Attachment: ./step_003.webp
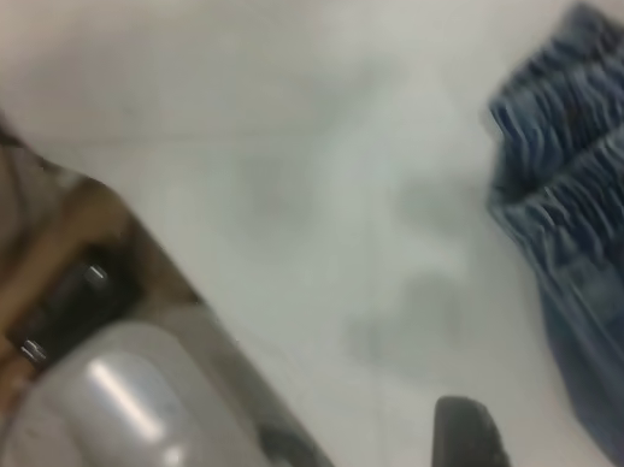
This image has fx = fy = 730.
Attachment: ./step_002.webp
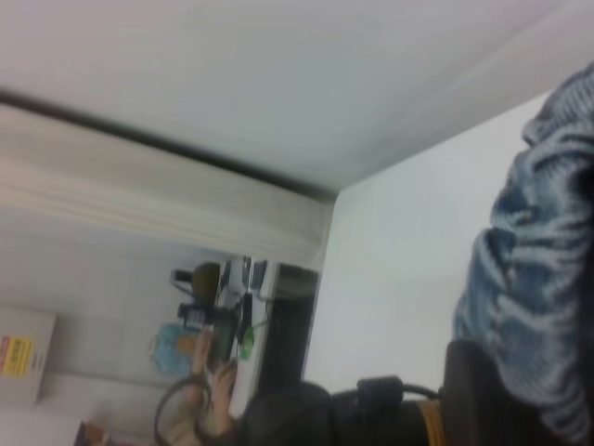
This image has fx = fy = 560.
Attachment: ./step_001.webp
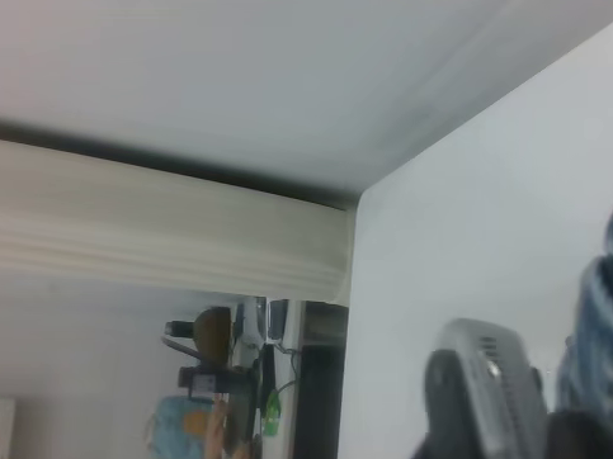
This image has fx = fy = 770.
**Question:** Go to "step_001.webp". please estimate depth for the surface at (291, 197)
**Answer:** Maybe 125.4 cm.

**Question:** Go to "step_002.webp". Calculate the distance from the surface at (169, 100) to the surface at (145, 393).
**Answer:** Just about 296.9 cm.

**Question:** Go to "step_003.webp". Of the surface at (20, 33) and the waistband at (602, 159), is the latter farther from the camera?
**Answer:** nope

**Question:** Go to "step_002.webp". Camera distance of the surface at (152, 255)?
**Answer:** Estimated at 360.9 cm.

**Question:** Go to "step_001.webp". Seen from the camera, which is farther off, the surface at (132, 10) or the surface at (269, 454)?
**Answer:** Farther: the surface at (269, 454)

